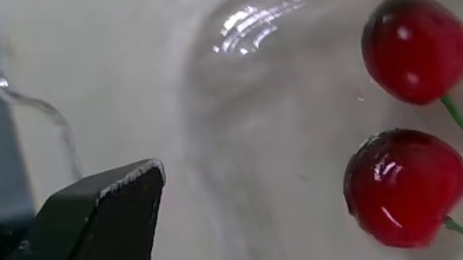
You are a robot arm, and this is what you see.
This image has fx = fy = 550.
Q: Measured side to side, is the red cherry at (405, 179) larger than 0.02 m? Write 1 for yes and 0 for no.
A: 1
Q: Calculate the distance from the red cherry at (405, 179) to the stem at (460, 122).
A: Roughly 2.5 cm.
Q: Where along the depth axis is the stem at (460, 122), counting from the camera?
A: Roughly 15.6 cm.
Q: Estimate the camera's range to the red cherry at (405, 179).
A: Roughly 14.7 cm.
